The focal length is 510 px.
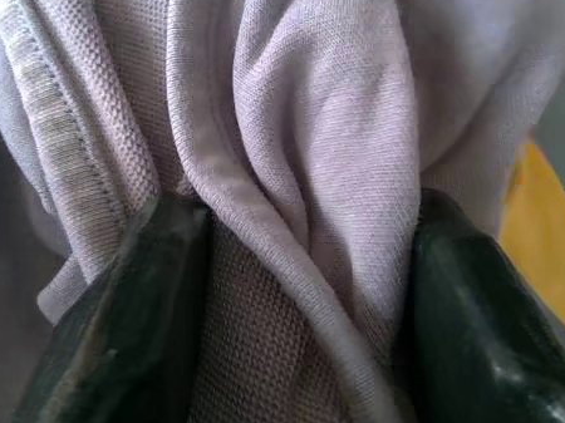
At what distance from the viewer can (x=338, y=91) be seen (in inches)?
3.38

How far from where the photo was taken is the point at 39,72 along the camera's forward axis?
0.090m

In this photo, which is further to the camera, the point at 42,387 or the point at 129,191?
the point at 129,191

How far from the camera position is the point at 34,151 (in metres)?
0.094

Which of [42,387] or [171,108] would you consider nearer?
[42,387]

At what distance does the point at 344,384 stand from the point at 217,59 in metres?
0.061

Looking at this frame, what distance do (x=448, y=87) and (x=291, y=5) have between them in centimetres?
3.4

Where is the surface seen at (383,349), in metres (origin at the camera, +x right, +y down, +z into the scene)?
(0.015, 0.021, 0.081)

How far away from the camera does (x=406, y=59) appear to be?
87mm

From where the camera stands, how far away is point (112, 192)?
0.090 meters

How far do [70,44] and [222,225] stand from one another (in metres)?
0.044

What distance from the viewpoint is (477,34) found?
0.308 ft

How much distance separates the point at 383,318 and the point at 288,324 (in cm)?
1.5

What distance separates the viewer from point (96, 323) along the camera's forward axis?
0.202ft

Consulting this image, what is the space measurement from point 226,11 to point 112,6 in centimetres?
2.6

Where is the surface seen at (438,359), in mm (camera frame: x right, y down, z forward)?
(21, 20, 72)

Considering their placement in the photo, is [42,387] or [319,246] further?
[319,246]

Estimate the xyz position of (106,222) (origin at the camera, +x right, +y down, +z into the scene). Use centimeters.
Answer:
(-3.1, 0.2, 8.9)

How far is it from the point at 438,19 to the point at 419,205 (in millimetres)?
36

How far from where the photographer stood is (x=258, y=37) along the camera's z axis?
8.9 centimetres

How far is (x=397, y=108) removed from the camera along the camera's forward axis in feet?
0.275
